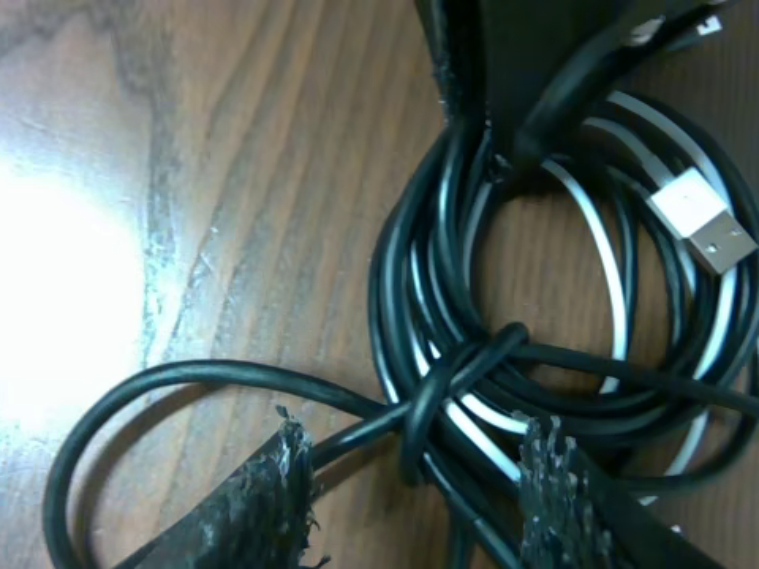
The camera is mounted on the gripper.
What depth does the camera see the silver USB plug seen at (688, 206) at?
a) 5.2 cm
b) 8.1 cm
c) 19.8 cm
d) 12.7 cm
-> d
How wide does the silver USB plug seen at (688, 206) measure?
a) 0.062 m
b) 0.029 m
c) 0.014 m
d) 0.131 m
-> c
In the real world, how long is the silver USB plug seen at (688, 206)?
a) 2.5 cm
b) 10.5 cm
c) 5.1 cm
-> a
